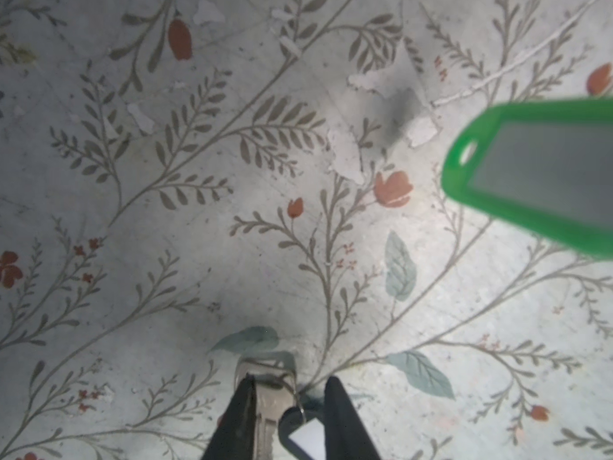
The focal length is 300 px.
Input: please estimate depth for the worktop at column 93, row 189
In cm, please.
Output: 9.9 cm
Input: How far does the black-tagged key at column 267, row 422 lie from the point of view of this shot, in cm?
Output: 11.1 cm
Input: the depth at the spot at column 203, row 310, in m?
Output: 0.110 m
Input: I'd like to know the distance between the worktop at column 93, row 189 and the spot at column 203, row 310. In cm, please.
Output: 5.5 cm
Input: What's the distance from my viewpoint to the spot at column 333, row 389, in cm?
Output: 8.8 cm
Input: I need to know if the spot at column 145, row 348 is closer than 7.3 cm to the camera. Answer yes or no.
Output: no
